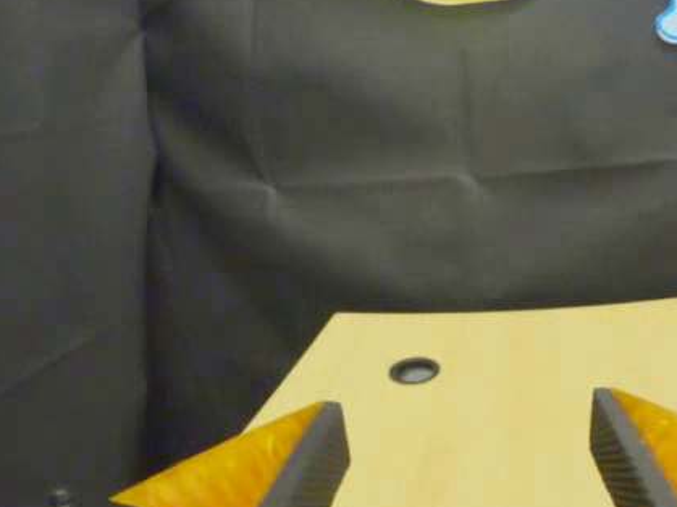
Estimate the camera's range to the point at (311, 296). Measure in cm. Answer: 90.9 cm
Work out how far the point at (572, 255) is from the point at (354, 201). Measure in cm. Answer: 35.9 cm
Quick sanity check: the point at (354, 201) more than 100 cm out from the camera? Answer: no
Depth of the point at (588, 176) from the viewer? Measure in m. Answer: 0.695 m
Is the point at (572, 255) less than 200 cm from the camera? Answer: yes
